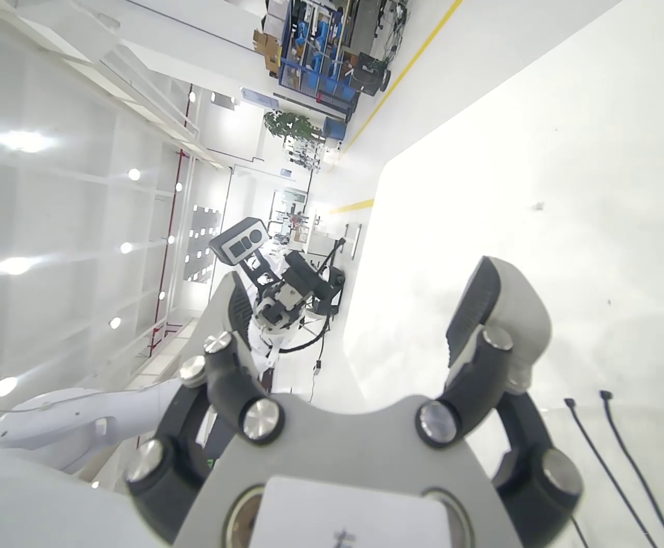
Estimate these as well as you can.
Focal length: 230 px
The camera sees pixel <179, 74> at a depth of 163.8 in.
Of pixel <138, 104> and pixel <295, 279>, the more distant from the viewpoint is pixel <138, 104>.
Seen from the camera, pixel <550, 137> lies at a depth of 9.3 in.
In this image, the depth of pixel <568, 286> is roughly 7.6 in.
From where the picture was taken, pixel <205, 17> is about 147.4 in away.
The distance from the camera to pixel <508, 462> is 2.5 in.
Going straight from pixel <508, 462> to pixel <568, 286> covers 7.6 in.
